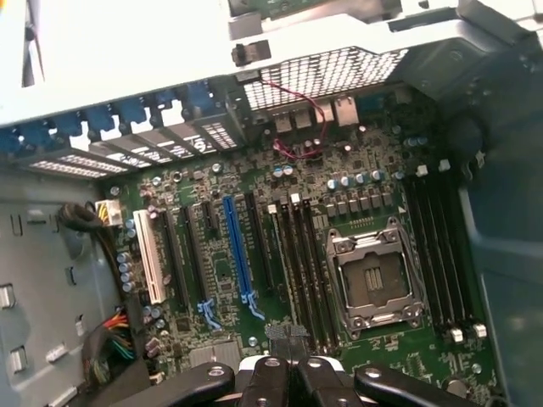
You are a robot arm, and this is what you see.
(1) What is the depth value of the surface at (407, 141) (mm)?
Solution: 306 mm
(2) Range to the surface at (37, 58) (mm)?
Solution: 340 mm
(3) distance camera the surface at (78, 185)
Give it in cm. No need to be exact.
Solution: 29 cm
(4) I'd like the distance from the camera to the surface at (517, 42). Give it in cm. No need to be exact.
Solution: 17 cm
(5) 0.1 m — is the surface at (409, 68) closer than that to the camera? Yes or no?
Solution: no
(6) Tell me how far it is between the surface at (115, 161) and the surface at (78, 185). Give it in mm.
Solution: 54 mm
